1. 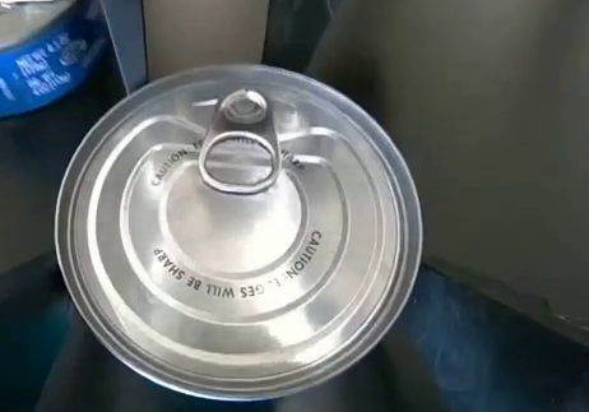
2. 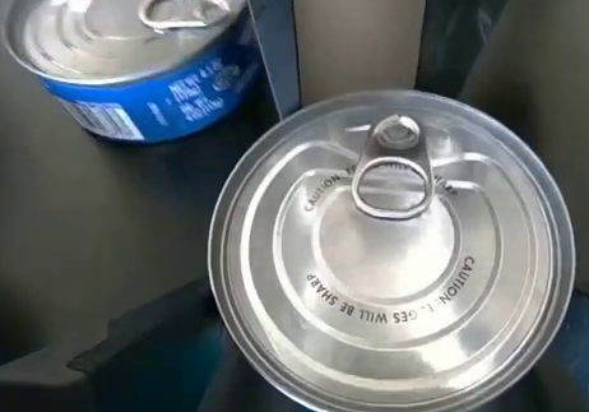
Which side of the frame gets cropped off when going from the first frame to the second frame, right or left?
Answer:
Right
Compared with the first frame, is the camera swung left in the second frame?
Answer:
Yes
